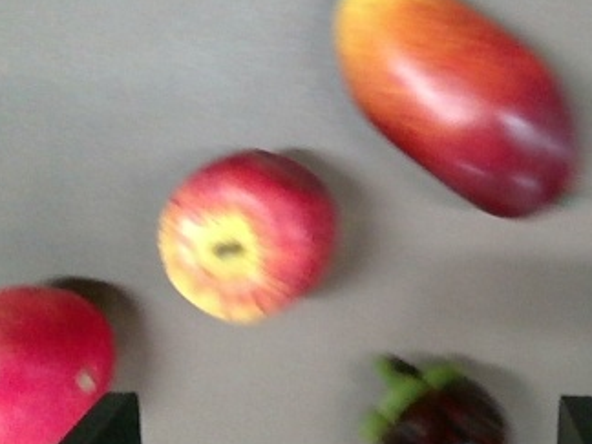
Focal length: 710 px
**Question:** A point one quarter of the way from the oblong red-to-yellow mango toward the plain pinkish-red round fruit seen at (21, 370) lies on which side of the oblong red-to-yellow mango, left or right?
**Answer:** Left

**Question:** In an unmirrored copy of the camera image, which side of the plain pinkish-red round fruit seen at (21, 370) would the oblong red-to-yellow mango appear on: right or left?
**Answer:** Right

